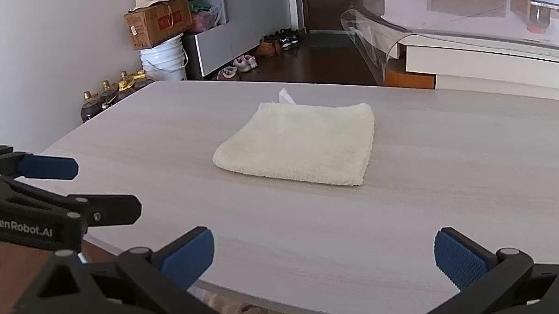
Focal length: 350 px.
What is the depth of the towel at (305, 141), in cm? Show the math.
Physical size ≈ 15.4 cm
Edge pixels: (229, 138), (371, 145)
Size in the image = √((371 - 229)² + (145 - 138)²) = 142 px
Distance from the camera = focal length × physical size / size in the image = 350 × 15.4 / 142 = 38.0 cm
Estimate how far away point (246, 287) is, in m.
0.218
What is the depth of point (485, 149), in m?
0.346
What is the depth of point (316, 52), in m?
3.052
